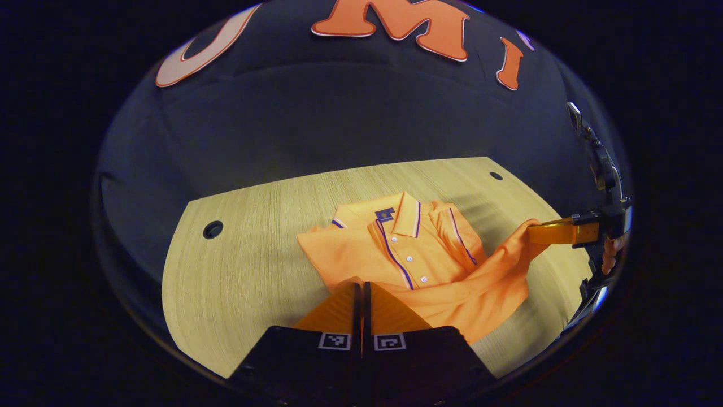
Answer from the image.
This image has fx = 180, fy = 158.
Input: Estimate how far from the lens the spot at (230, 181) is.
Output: 37.4 cm
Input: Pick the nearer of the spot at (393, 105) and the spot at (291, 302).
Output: The spot at (291, 302)
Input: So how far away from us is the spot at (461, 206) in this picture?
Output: 38.1 cm
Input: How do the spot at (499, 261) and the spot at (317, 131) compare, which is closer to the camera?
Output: The spot at (499, 261)
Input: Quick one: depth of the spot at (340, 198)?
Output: 38.7 cm
